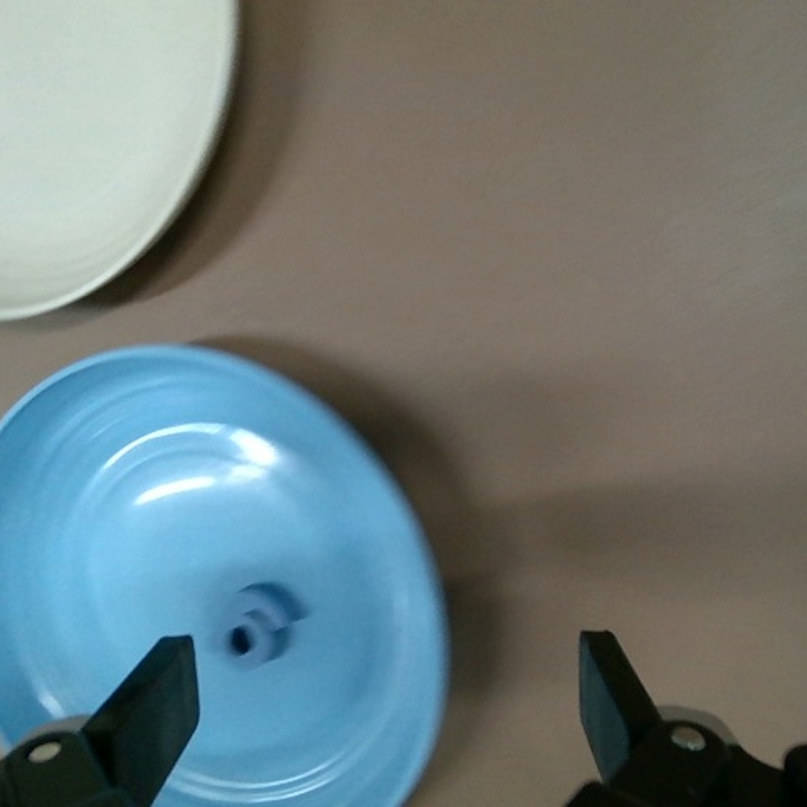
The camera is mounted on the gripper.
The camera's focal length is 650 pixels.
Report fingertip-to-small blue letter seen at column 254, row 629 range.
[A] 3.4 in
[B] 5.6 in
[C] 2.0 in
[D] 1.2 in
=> A
